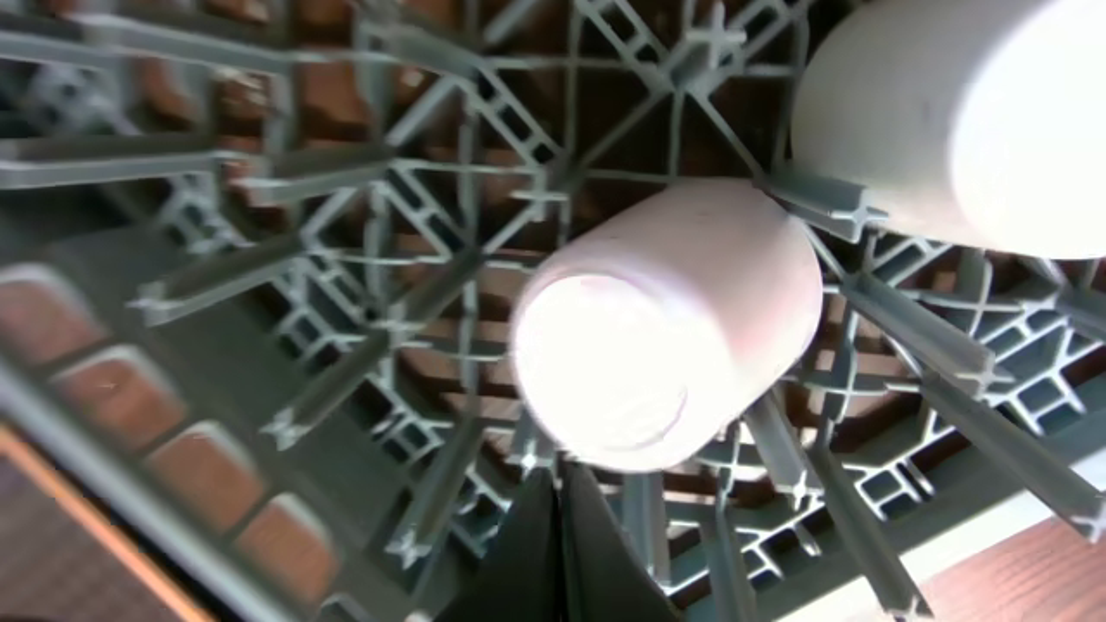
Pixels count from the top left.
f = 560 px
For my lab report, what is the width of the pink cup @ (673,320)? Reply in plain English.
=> It measures about 5.2 cm.
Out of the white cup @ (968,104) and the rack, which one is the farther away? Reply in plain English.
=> The rack is deeper.
